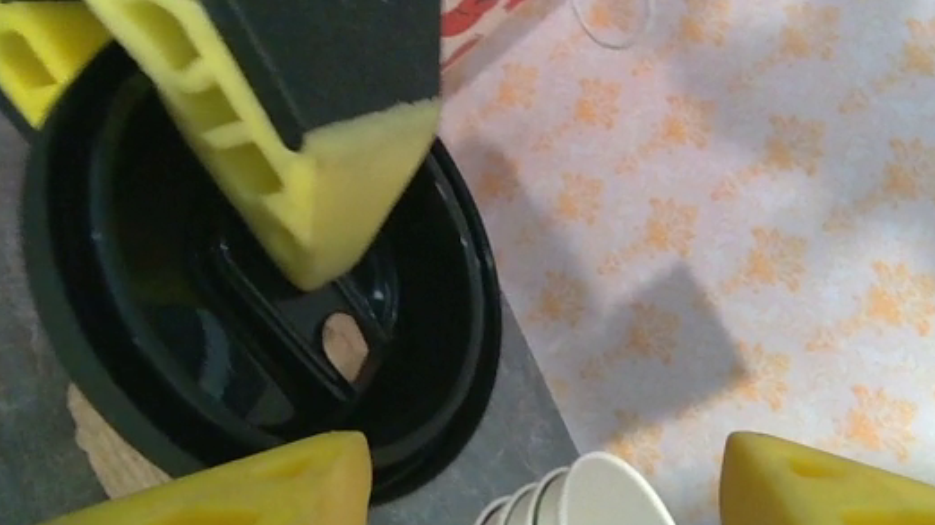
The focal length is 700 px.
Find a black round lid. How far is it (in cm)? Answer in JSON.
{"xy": [171, 316], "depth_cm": 10.4}
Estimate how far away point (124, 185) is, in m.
0.100
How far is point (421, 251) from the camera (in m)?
0.151
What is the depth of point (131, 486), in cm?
25.7
